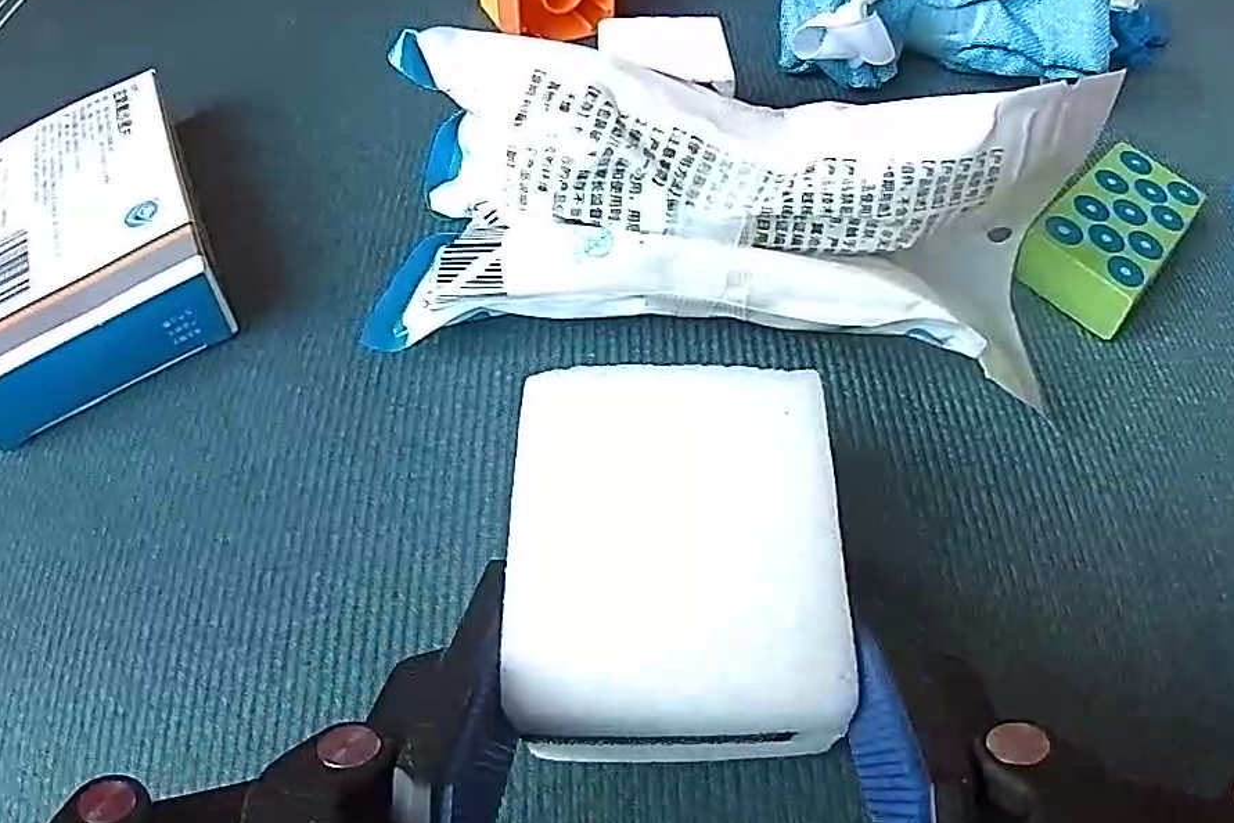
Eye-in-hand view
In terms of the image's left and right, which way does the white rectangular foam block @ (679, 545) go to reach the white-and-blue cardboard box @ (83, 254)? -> Left.
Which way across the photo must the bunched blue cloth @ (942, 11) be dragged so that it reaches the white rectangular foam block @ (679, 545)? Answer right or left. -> Left.
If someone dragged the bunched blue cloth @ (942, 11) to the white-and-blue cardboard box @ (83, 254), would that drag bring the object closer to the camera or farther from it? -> Closer.
